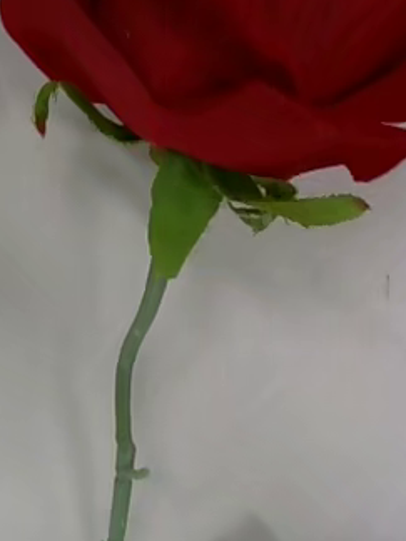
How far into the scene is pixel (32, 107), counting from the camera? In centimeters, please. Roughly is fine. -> Approximately 18 centimeters.
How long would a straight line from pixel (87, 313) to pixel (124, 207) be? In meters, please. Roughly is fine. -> Approximately 0.03 meters.
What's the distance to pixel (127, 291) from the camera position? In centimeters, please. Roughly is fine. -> Approximately 19 centimeters.
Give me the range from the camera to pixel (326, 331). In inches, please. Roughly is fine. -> Approximately 7 inches.
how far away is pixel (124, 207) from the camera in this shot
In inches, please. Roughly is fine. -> Approximately 7 inches.
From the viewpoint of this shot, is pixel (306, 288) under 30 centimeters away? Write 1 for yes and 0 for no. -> 1
